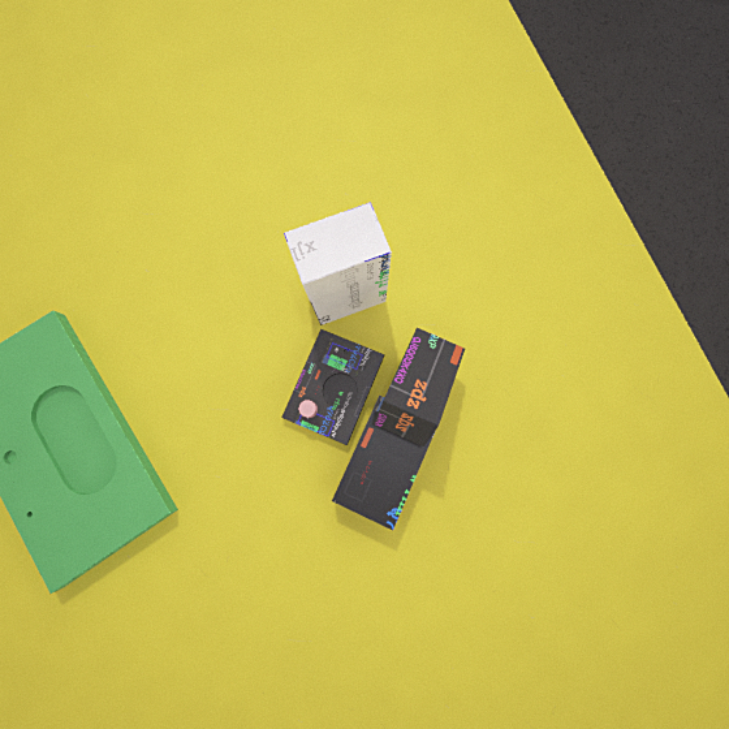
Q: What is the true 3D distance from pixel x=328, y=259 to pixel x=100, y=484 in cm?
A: 27 centimeters
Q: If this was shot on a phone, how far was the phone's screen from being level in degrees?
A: 10°
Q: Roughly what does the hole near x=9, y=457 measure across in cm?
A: 1 centimeter
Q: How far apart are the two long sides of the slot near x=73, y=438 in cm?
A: 5 centimeters
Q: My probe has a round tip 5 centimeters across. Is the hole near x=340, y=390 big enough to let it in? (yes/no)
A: no
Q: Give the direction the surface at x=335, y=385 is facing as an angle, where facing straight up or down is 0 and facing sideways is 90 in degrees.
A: 1°
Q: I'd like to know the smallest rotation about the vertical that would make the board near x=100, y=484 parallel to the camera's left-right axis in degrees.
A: 56°
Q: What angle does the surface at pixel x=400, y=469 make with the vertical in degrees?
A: 90°
